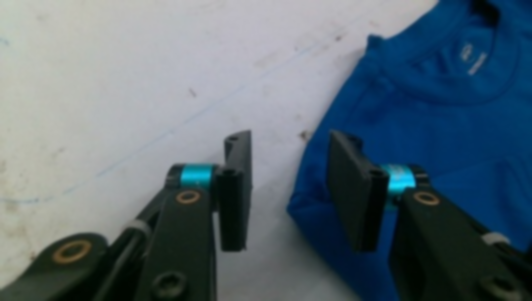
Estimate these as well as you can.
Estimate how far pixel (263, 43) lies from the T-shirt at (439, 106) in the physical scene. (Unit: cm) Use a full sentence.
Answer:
Measured point to point, the T-shirt at (439, 106) and pixel (263, 43) are 10.2 centimeters apart.
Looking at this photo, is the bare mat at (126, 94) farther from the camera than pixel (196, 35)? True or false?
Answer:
False
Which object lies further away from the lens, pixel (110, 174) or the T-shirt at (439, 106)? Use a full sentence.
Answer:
Of pixel (110, 174) and the T-shirt at (439, 106), the one sitting further away is the T-shirt at (439, 106).
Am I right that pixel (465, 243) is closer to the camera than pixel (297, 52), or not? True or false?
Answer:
True
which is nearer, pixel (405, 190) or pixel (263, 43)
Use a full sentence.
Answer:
Comparing pixel (405, 190) and pixel (263, 43), the smaller distance from the camera belongs to pixel (405, 190).
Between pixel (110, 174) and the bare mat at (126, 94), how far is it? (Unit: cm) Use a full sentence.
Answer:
Measured in 3D, the distance from the bare mat at (126, 94) to pixel (110, 174) is 4.1 centimeters.
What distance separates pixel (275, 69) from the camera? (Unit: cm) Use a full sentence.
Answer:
Measured from the camera, pixel (275, 69) is 14.7 centimeters away.
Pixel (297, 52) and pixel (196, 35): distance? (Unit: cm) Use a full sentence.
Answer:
The segment joining pixel (297, 52) and pixel (196, 35) has a length of 5.8 centimeters.
